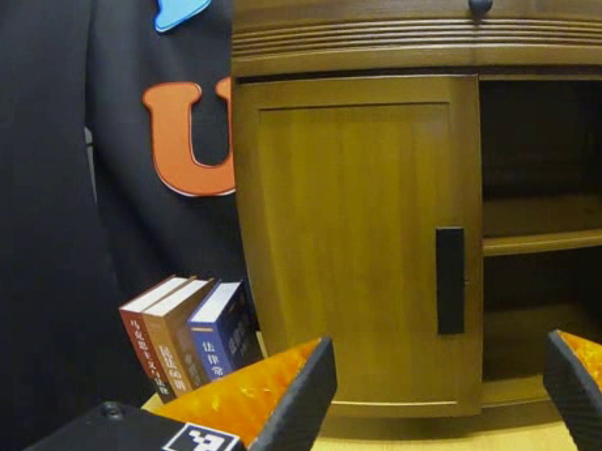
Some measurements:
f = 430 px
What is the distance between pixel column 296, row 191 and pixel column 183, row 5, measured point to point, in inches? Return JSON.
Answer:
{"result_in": 29.7}
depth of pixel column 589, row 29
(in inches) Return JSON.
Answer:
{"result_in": 12.3}
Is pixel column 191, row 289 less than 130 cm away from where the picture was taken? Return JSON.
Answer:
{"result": true}
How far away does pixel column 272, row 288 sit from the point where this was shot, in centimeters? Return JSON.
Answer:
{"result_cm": 49.4}
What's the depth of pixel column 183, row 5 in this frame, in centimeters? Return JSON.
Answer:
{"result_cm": 87.6}
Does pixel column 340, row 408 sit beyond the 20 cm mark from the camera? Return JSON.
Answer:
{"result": true}
